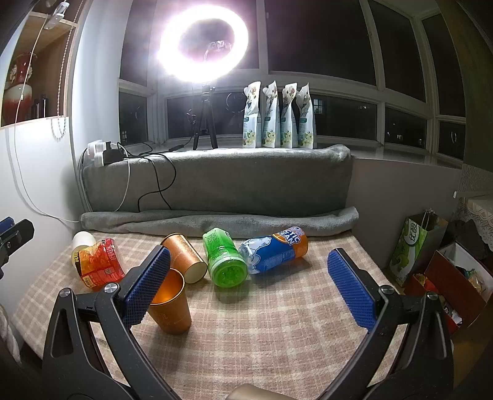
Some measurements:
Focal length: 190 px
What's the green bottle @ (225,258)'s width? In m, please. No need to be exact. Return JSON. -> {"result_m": 0.06}
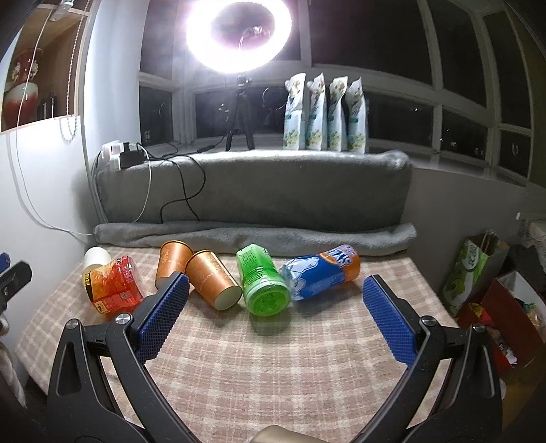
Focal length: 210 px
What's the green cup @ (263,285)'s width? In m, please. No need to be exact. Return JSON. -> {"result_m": 0.06}
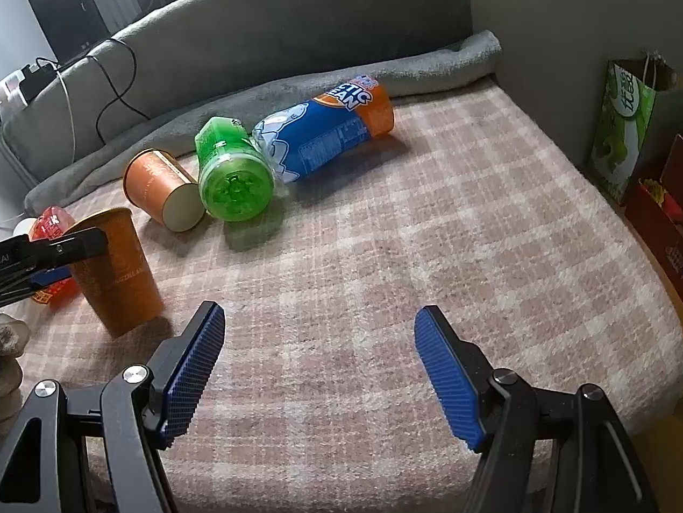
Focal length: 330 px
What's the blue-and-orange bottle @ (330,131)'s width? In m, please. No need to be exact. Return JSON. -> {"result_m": 0.06}
